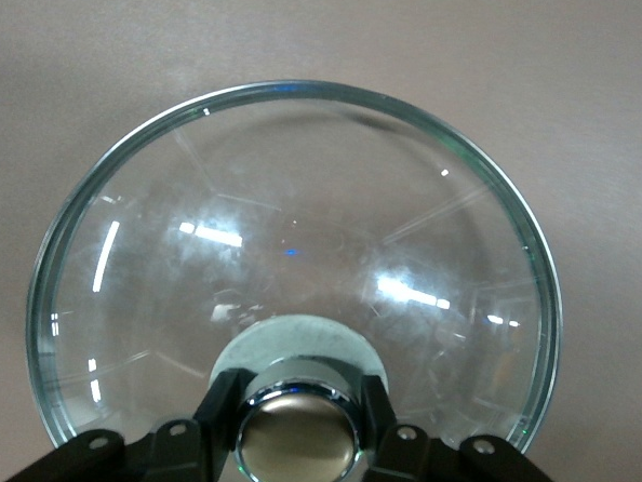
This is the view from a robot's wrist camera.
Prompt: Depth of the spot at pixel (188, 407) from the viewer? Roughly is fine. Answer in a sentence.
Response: It's roughly 24 cm from the lens.

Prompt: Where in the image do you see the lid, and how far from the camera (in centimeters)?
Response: (292, 227), 22 cm

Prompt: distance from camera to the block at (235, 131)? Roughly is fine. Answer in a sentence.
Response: I can't see the block here.

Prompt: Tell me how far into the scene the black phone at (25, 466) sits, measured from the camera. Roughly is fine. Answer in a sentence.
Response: This photo doesn't show any black phone.

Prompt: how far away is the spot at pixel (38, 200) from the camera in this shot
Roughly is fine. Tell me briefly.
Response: About 22 cm.

